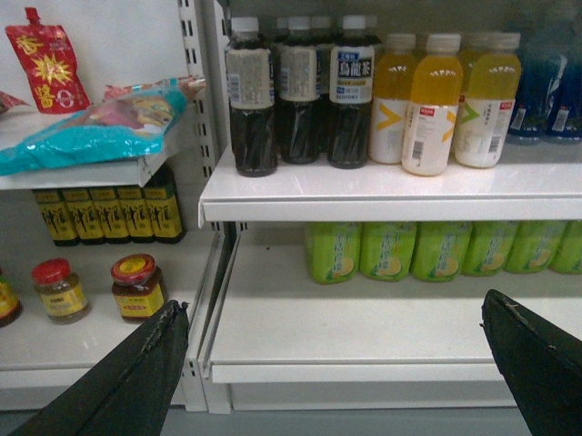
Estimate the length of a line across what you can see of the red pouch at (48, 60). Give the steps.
Actual size ≈ 9.5 cm
Edges: (24, 71), (73, 50)
Apparent size = √((73 − 24)² + (71 − 50)²) = 53 px
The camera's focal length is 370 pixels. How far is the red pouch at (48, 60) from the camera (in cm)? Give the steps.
Depth = focal length × actual size / apparent size = 370 × 9.5 / 53 = 66.3 cm
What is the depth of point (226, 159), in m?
0.622
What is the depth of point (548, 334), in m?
0.078
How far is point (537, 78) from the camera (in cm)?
61.2
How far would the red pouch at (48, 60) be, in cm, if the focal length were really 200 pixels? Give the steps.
Depth = focal length × actual size / apparent size = 200 × 9.5 / 53 = 35.8 cm
